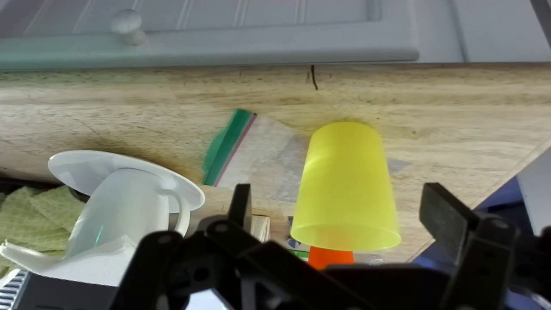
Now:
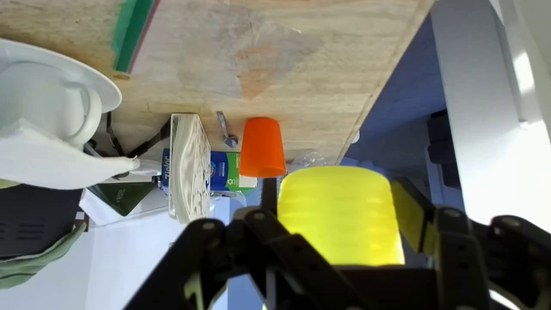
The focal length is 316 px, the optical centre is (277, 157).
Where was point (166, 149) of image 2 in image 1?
hidden
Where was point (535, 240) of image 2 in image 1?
on the gripper
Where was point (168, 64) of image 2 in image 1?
[257, 177]
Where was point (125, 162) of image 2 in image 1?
hidden
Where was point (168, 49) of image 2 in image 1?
[261, 166]
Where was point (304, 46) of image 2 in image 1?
[399, 173]
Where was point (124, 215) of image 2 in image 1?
hidden
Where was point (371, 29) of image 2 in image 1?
[477, 164]
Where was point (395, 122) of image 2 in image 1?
hidden
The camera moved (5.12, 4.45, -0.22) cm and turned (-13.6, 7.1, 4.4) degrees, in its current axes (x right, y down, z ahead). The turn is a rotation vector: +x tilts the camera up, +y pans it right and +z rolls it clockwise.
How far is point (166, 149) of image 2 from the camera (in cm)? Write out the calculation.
Match in image 1: hidden, so can't triangulate
Estimated depth: about 64.5 cm
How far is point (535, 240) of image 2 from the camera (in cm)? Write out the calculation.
Match in image 1: it moves with the camera, so can't triangulate
Estimated depth: about 10.4 cm
